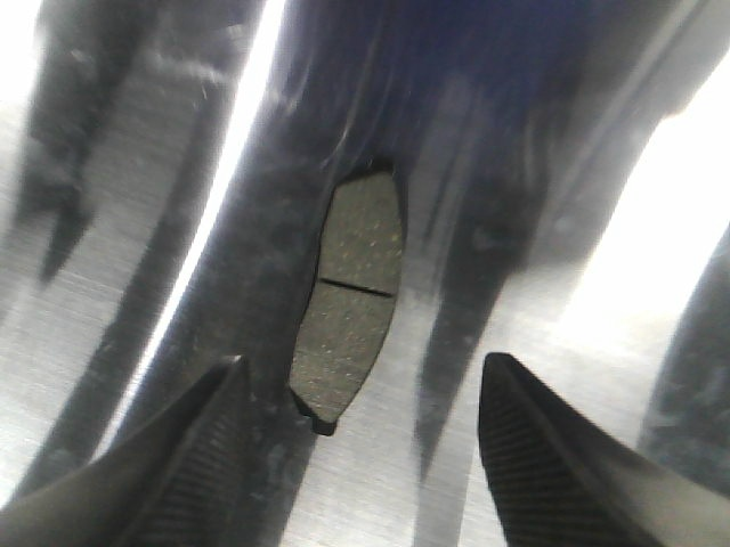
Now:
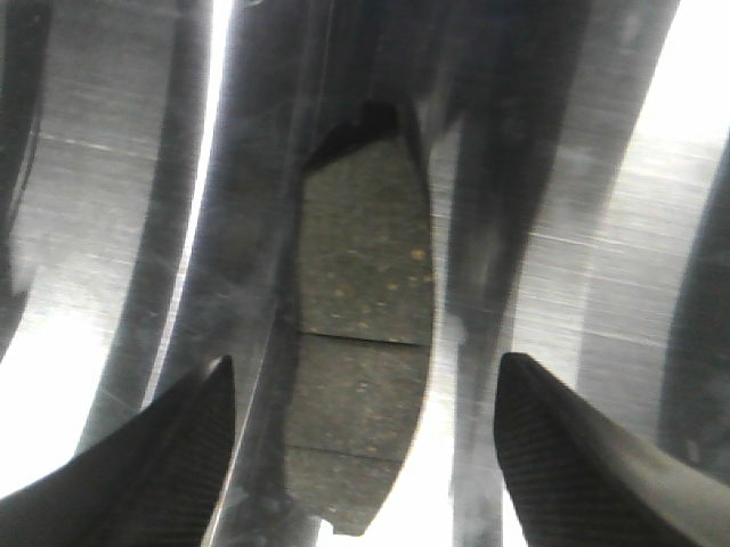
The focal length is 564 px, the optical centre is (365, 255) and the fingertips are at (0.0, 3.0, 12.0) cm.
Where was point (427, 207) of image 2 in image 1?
[403, 216]
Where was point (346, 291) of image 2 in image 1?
[349, 254]
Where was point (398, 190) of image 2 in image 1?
[388, 201]
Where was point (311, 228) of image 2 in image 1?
[335, 215]
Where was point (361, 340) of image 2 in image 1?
[353, 286]
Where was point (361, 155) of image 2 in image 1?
[370, 178]
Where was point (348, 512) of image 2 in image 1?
[327, 407]
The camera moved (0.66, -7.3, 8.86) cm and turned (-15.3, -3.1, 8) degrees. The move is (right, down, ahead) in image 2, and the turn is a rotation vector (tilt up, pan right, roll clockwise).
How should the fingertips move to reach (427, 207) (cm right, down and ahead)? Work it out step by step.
Match in image 1: (403, 216)
Lens distortion: small
With the camera's turn undone = (403, 216) rotated by (15.3, 3.1, -8) degrees = (420, 50)
Disparity in y = 50 - 207 = -157 px
Pixels from centre = 50 - 255 = -205 px
Depth = (focal length * move down - pixels from centre * move ahead) / disparity = (564 * (-7.3) - (-205) * 8.86) / (-157) = (-4117.2 - (-1816.3)) / (-157) = -2300.9 / (-157) = 14.7 cm
Right of the camera = (x - centre x) * depth / focal length = (427 - 365) * 14.7 / 564 = 1.6 cm
Down from the camera = (y - centre y) * depth / focal length = (207 - 255) * 14.7 / 564 = -1.3 cm
From the fingertips = (right, down, depth) - fingertips = (1.6, -1.3, 14.7) - (0.0, 3.0, 12.0) = (1.6, -4.3, 2.7) cm
Is that point where the fingertips would close? no
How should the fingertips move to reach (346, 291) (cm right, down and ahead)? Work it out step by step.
Match in image 1: (349, 254)
Lens distortion: small
With the camera's turn undone = (349, 254) rotated by (15.3, 3.1, -8) degrees = (369, 100)
Disparity in y = 100 - 291 = -191 px
Pixels from centre = 100 - 255 = -155 px
Depth = (focal length * move down - pixels from centre * move ahead) / disparity = (564 * (-7.3) - (-155) * 8.86) / (-191) = (-4117.2 - (-1373.3)) / (-191) = -2743.9 / (-191) = 14.4 cm
Right of the camera = (x - centre x) * depth / focal length = (346 - 365) * 14.4 / 564 = -0.5 cm
Down from the camera = (y - centre y) * depth / focal length = (291 - 255) * 14.4 / 564 = 0.9 cm
From the fingertips = (right, down, depth) - fingertips = (-0.5, 0.9, 14.4) - (0.0, 3.0, 12.0) = (-0.5, -2.1, 2.4) cm
Is that point where the fingertips would close? no
